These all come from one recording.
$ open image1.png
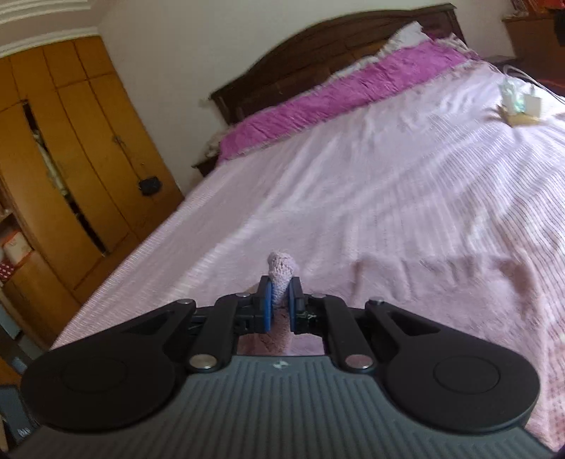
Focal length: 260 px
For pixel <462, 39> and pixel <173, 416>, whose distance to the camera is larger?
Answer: pixel <462, 39>
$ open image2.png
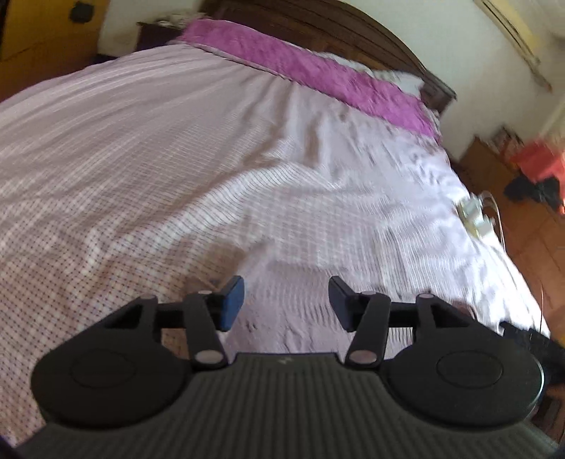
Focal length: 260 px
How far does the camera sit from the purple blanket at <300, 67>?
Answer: about 120.5 cm
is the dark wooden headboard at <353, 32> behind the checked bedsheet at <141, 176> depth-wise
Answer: yep
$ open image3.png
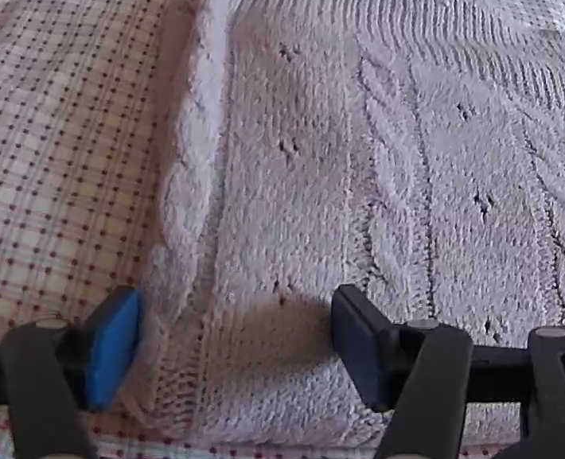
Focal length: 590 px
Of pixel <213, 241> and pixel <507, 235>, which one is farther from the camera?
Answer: pixel <507, 235>
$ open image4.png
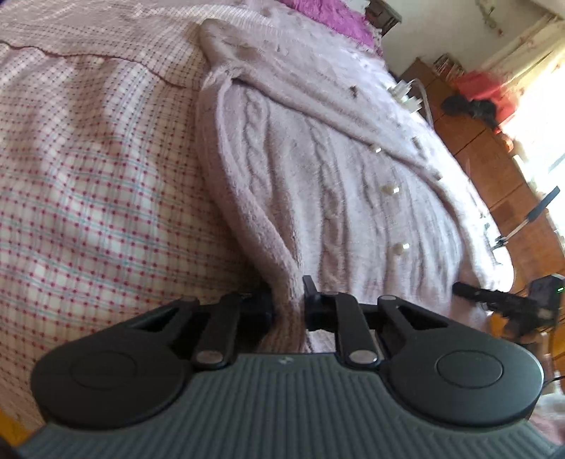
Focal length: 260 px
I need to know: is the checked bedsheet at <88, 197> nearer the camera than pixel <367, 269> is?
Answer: yep
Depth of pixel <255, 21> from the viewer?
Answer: about 47.4 cm
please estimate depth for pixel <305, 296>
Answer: about 10.8 cm
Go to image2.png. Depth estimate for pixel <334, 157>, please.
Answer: about 60.6 cm
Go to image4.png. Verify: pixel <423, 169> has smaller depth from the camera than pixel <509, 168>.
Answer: yep
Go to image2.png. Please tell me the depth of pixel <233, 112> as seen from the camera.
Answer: about 58.5 cm
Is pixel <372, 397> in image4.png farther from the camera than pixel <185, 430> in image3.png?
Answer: nope
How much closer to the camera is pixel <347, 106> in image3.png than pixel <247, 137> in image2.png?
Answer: 28.1 cm
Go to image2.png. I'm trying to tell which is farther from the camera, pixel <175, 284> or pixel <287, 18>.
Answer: pixel <287, 18>
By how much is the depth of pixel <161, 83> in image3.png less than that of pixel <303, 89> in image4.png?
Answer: 5.9 cm
